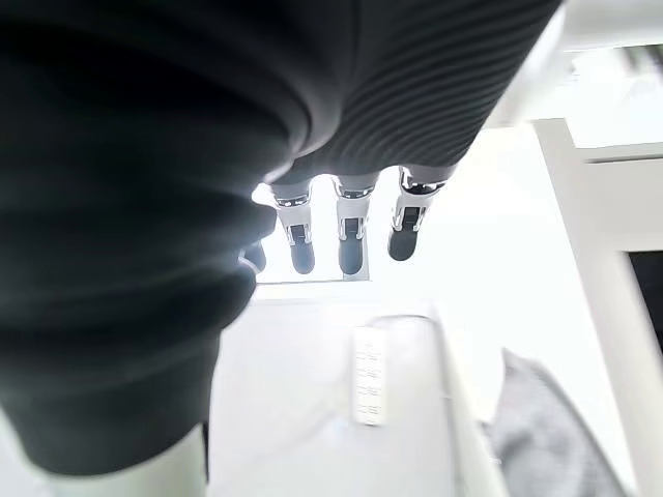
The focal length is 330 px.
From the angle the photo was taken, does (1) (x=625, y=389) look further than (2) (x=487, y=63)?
Yes

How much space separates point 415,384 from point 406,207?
2.462 feet

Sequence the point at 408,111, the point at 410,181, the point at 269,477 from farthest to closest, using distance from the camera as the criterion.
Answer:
1. the point at 269,477
2. the point at 410,181
3. the point at 408,111

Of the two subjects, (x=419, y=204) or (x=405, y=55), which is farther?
(x=419, y=204)

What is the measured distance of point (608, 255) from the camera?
0.946 feet

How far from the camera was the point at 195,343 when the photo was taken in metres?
0.061

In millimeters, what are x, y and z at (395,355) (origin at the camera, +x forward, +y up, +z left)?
(814, -228, -198)

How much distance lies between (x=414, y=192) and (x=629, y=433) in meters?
0.290

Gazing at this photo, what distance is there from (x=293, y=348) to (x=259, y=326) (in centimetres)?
10.9

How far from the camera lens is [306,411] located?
0.826 meters

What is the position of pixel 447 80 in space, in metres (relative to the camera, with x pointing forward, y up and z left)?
(0.069, 0.038, -0.027)

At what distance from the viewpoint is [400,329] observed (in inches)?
32.30

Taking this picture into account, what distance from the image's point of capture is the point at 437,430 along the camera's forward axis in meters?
0.773

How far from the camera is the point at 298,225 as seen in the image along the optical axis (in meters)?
0.159

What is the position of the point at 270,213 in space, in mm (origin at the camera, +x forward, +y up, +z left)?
(80, 12, 11)

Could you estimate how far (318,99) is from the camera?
66 millimetres

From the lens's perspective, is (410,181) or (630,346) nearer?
(410,181)

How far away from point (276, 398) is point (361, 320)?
29.5 cm

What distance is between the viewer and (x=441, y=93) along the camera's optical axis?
72 mm

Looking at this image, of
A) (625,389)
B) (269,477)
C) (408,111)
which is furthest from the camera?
(269,477)

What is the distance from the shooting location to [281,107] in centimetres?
6.1

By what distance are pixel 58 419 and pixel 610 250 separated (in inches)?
15.22

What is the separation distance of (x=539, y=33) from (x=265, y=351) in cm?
86.1
